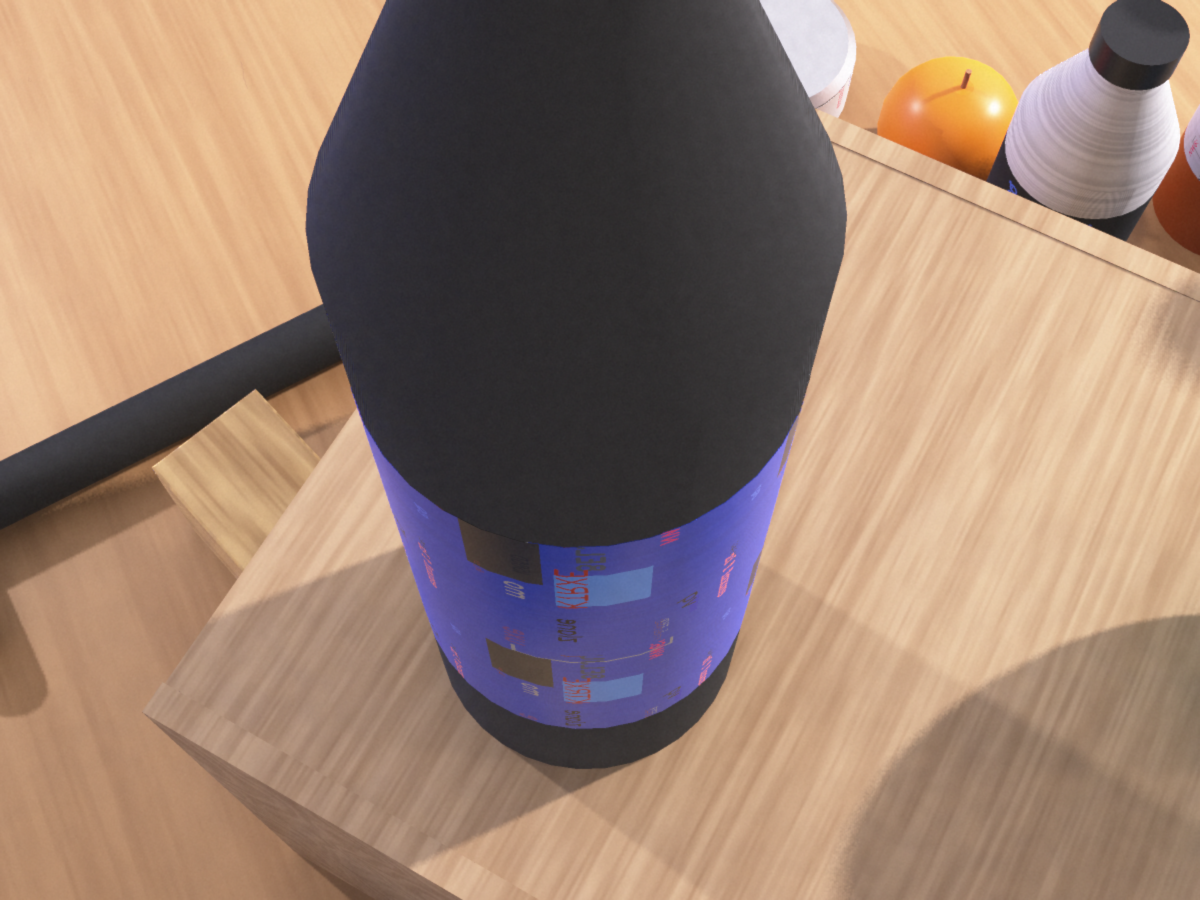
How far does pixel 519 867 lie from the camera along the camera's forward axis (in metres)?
0.35

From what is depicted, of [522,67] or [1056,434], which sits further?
[1056,434]

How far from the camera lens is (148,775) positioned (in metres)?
0.56

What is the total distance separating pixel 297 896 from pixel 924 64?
0.43 meters

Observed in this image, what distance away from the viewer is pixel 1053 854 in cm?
34.9

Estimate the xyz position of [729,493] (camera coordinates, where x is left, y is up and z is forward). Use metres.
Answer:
(-0.020, -0.007, 0.223)

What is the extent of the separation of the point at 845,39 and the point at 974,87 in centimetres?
7.0

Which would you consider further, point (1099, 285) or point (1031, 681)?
point (1099, 285)

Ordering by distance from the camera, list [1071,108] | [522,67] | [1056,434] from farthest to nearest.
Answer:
[1071,108]
[1056,434]
[522,67]

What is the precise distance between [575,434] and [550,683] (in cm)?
11.4

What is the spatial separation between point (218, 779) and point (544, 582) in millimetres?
228

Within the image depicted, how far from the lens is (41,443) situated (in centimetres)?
59.0

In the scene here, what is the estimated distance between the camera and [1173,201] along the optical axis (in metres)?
0.65

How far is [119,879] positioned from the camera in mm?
541

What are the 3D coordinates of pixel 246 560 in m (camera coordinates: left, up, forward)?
(0.128, -0.040, 0.528)

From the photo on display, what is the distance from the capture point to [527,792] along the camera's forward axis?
1.166ft

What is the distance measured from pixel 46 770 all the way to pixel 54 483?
113 mm

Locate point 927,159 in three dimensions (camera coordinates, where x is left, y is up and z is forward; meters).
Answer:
(-0.097, 0.086, 0.434)

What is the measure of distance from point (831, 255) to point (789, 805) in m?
0.19

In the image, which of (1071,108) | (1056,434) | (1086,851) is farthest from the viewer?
(1071,108)

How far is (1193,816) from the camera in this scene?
13.90 inches

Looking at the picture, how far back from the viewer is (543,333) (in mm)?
177
